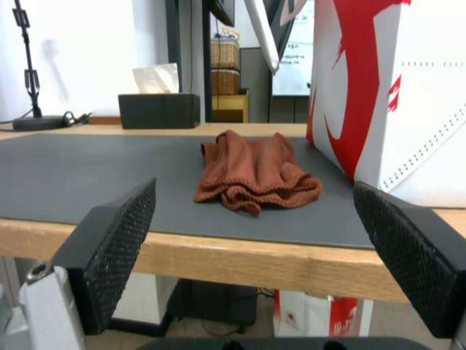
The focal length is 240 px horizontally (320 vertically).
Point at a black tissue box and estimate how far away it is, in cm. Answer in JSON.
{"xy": [143, 111], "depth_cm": 72.8}
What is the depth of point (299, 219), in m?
0.206
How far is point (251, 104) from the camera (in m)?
2.678
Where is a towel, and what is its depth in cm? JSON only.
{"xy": [253, 174], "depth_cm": 25.2}
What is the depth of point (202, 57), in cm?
140.9
